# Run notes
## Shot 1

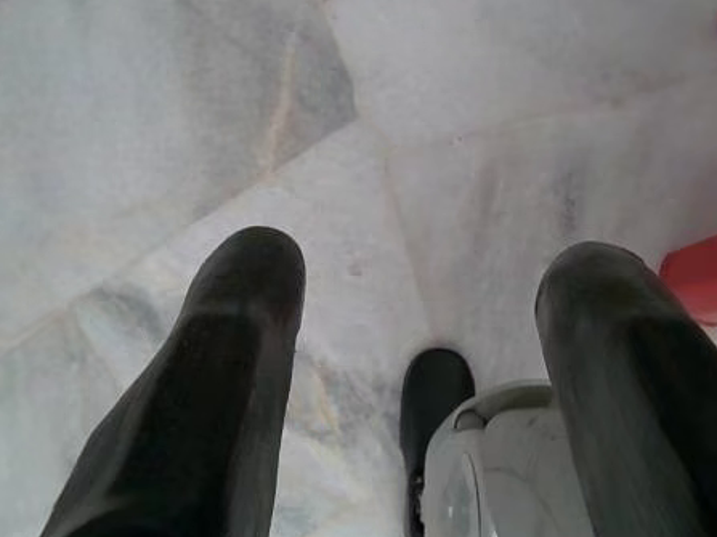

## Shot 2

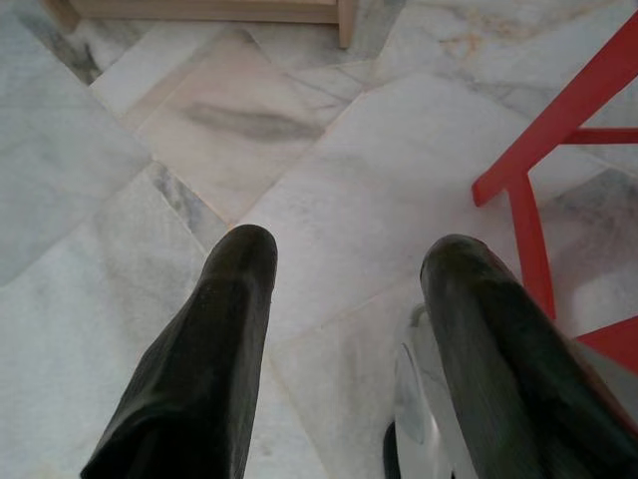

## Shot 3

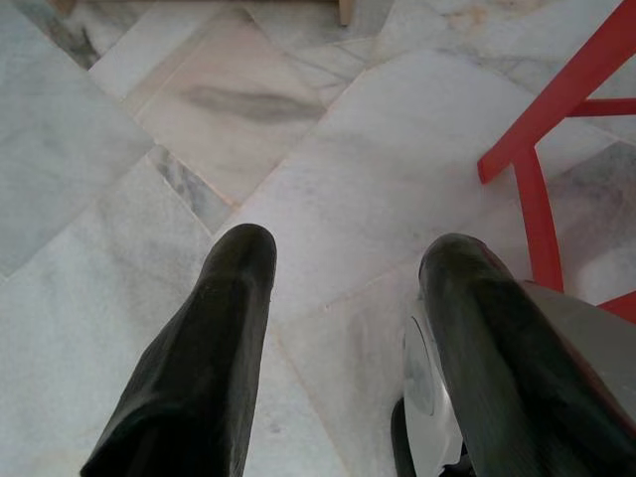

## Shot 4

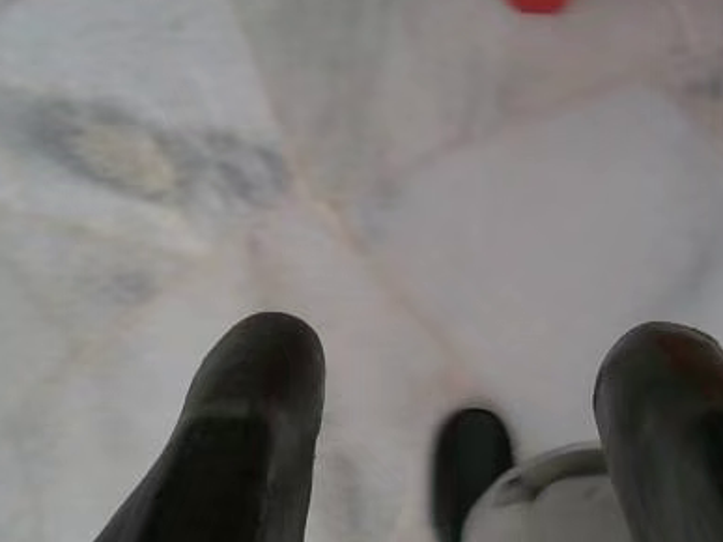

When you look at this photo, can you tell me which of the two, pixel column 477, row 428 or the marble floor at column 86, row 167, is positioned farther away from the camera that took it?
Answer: the marble floor at column 86, row 167
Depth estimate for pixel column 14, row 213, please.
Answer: about 71.9 cm
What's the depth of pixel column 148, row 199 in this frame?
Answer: about 70.0 cm
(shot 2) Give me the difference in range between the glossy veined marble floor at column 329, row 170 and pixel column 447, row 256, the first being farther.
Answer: about 56.3 cm
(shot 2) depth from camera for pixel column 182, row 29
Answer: about 80.7 cm
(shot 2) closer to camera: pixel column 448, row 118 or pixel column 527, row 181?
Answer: pixel column 527, row 181
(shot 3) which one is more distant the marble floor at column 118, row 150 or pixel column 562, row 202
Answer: the marble floor at column 118, row 150
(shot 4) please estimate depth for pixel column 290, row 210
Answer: about 67.8 cm
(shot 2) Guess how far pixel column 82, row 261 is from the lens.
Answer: about 63.5 cm
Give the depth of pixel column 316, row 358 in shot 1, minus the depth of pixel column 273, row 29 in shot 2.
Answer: -12.9 cm
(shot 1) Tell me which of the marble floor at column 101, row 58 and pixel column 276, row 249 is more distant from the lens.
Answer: the marble floor at column 101, row 58
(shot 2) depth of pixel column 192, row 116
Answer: about 71.8 cm
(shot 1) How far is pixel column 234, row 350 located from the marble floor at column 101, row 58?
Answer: about 72.1 cm
